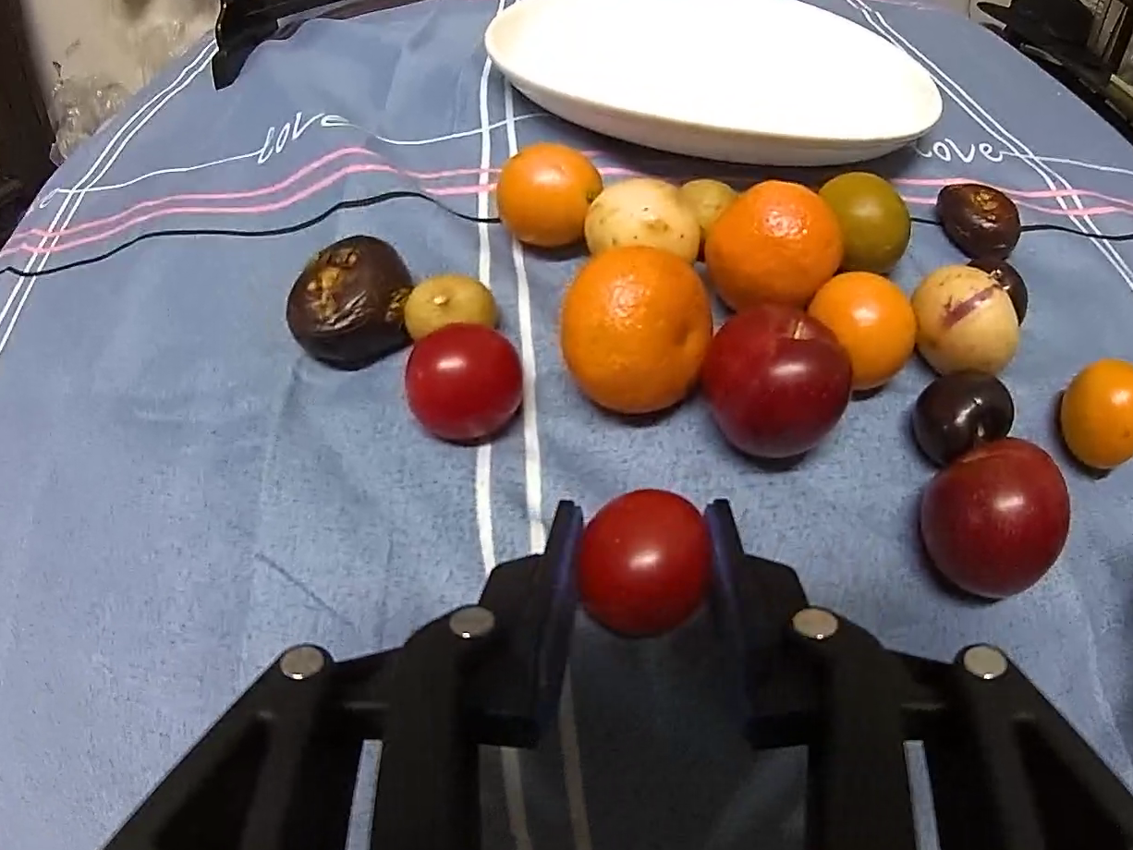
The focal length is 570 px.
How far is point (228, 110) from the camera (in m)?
0.282
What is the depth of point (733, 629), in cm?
7.9
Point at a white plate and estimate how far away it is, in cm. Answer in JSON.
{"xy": [710, 70], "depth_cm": 30.0}
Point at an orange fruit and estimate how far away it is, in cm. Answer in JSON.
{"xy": [632, 316], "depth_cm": 13.8}
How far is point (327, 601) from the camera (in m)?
0.117
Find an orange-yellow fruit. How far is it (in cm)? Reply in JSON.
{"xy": [873, 321], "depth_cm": 15.2}
